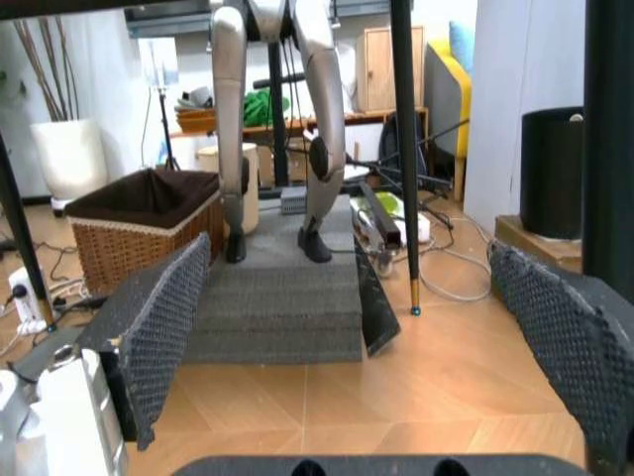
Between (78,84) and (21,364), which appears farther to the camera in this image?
(78,84)

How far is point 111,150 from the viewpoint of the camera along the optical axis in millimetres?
2430

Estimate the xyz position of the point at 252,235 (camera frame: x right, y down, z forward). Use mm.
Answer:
(-261, -9, 1325)

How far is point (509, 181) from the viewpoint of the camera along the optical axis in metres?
1.298

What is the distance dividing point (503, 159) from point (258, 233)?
3.452 ft

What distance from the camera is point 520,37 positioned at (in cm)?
117.1

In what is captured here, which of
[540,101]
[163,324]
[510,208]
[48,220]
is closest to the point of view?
[163,324]

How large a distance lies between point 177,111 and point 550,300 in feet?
7.698

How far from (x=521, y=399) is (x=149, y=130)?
100.37 inches

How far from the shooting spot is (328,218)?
141.9cm

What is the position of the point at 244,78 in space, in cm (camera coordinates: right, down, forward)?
(-19.7, -33.1, 88.4)

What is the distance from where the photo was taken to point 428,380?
2.557ft

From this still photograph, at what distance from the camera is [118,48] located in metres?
2.269

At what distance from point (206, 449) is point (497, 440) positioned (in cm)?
59.8

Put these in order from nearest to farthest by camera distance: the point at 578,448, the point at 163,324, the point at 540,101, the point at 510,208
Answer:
the point at 163,324, the point at 578,448, the point at 540,101, the point at 510,208

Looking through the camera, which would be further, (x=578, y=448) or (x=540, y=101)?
(x=540, y=101)

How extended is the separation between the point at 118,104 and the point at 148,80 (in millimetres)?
723

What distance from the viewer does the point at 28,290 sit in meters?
1.053

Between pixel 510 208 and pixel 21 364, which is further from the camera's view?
pixel 510 208

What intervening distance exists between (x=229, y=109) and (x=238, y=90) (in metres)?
0.045

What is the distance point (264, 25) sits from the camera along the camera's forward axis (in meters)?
0.916

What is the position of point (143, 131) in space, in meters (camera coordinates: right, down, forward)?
(-1.297, -0.603, 2.391)

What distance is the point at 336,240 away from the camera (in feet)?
3.990
